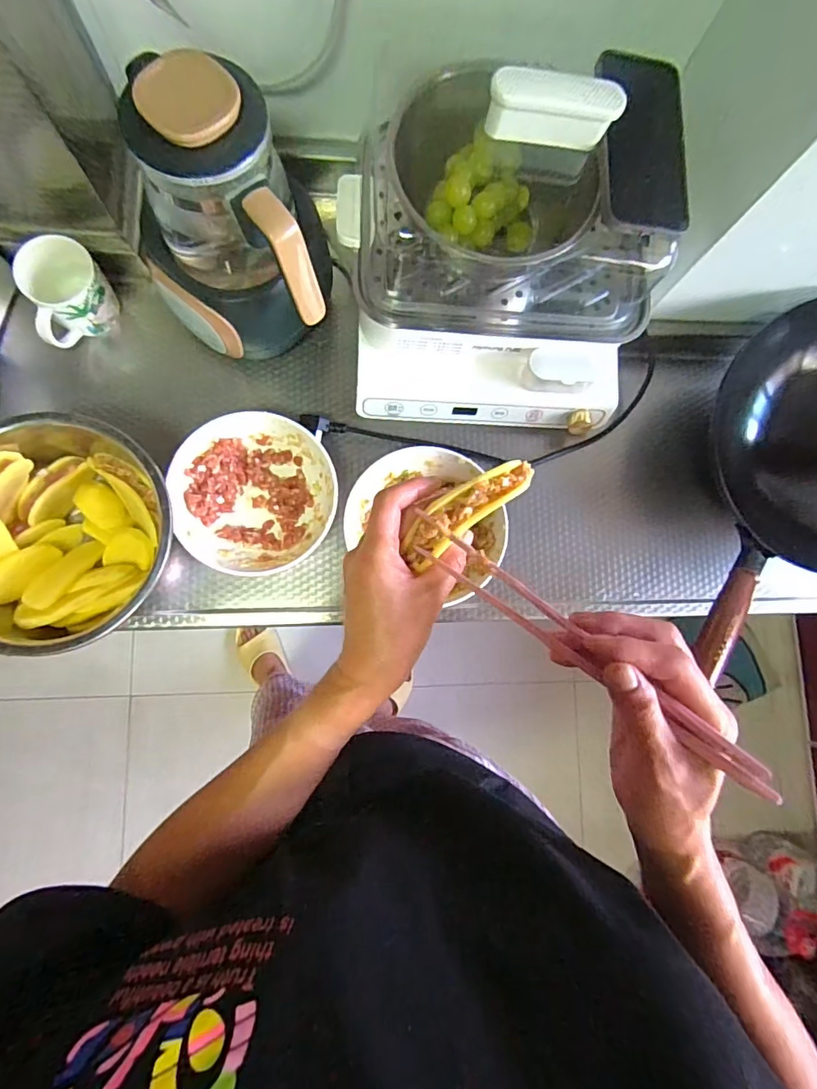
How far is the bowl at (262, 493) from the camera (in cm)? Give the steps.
Endpoints: (167, 491), (338, 491)
Physical size: about 19.6 cm
Size in pixels = 338 - 167 = 171 px
Focal length: about 500 px
Distance from the camera = focal length * physical size / size in pixels = 500 * 19.6 / 171 = 57.3 cm
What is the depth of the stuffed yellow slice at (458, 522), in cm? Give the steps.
Endpoints: (403, 560), (525, 461)
Physical size: about 10.5 cm
Size in pixels = sqrt((525 - 403)^2 + (560 - 461)^2) = 157 px
Distance from the camera = focal length * physical size / size in pixels = 500 * 10.5 / 157 = 33.4 cm
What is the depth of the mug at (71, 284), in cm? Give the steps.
Endpoints: (41, 235), (88, 338)
Physical size: about 12.8 cm
Size in pixels = sqrt((88 - 41)^2 + (338 - 235)^2) = 113 px
Distance from the camera = focal length * physical size / size in pixels = 500 * 12.8 / 113 = 56.6 cm
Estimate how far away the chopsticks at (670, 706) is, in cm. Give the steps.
Endpoints: (414, 514), (772, 785)
Physical size: about 26.5 cm
Size in pixels = sqrt((772 - 414)^2 + (785 - 514)^2) = 449 px
Distance from the camera = focal length * physical size / size in pixels = 500 * 26.5 / 449 = 29.5 cm
